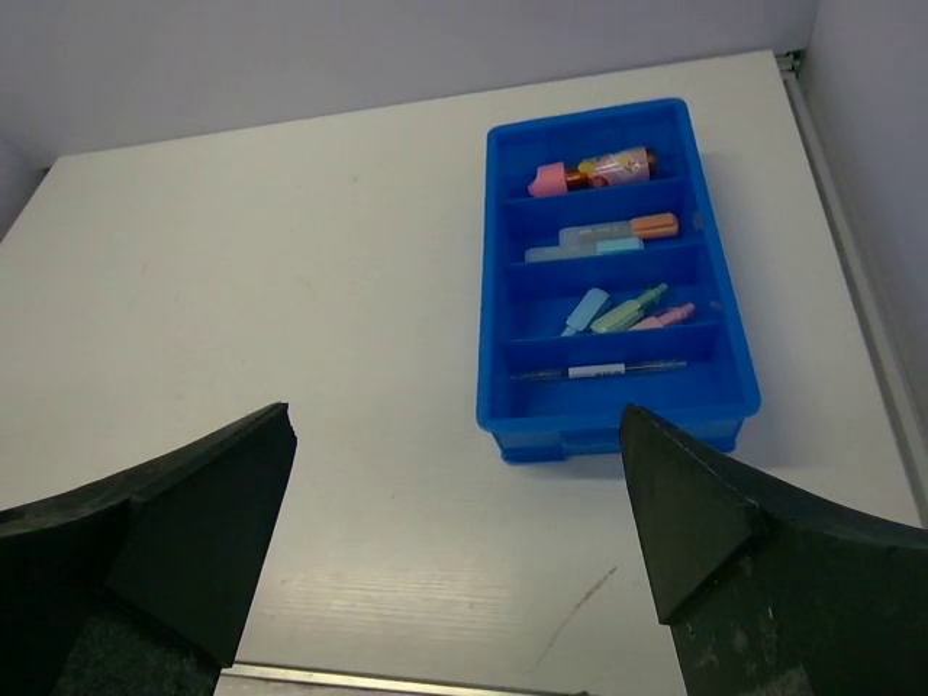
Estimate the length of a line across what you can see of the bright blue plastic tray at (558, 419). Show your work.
True span: about 19.6 cm
Edge pixels: (482, 288), (728, 272)
Span in the image = sqrt((728 - 482)^2 + (288 - 272)^2) = 247 px
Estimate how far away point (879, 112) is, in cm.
51.7
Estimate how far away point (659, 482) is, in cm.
11.9
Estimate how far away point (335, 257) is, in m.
0.665
